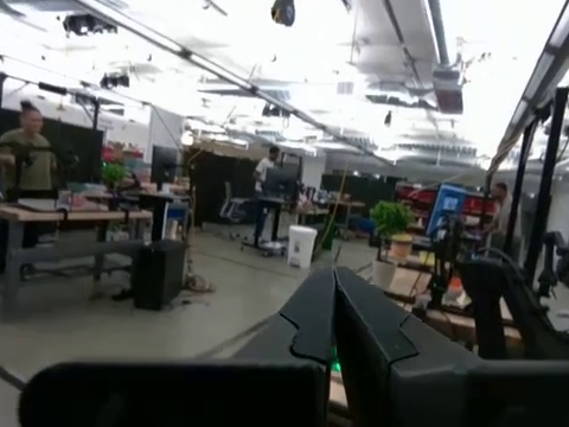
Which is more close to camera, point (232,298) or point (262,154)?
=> point (232,298)
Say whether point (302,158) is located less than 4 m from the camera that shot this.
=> no
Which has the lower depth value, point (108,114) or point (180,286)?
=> point (180,286)
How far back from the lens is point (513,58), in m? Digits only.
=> 4.2
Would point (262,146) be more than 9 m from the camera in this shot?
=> no
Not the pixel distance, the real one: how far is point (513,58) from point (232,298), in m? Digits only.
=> 4.1
